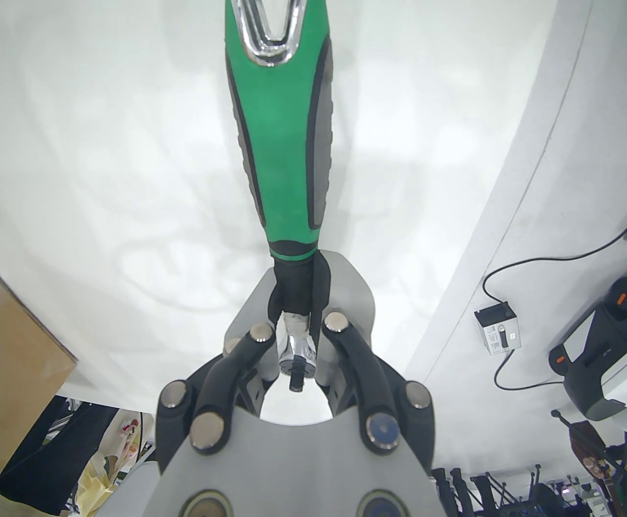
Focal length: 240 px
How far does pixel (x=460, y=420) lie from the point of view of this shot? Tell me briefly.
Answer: Maybe 57.1 inches.
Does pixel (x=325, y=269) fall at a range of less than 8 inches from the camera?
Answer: yes
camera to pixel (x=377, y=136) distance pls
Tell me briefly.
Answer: About 3.6 inches from the camera.
